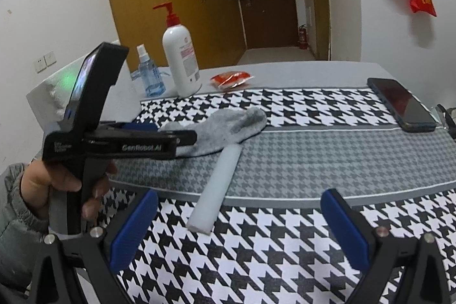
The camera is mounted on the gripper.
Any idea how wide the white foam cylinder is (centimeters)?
2.2 centimetres
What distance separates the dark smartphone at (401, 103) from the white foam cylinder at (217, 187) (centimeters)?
30.8 centimetres
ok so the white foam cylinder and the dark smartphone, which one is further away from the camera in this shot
the dark smartphone
